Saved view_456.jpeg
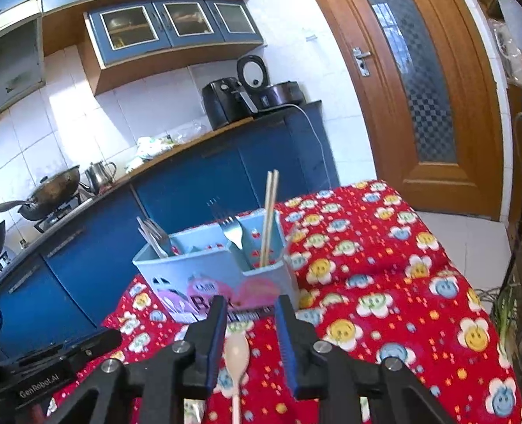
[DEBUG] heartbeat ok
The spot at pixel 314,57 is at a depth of 125.1 cm.
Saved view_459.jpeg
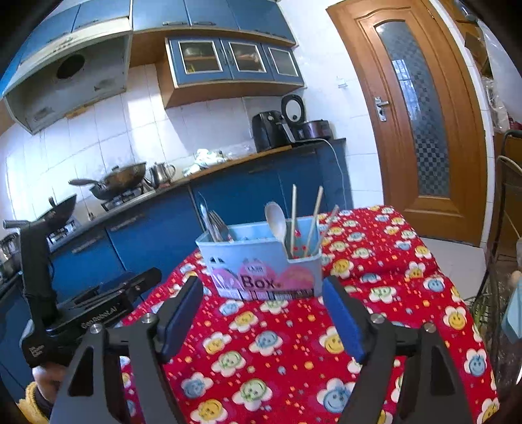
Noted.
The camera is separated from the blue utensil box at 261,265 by 28.2 cm.
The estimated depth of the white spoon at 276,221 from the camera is 30.8 cm.
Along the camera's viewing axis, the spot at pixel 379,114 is 105.1 cm out.
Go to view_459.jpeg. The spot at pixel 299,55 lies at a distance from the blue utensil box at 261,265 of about 183.0 cm.
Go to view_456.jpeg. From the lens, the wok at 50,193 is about 60.8 cm away.
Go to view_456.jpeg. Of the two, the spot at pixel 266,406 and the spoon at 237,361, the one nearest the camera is the spot at pixel 266,406.
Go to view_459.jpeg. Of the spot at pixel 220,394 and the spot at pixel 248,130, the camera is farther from the spot at pixel 248,130.
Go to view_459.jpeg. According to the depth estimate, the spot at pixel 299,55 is 123.7 cm from the camera.
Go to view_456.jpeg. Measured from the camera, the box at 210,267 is 24.3 cm away.
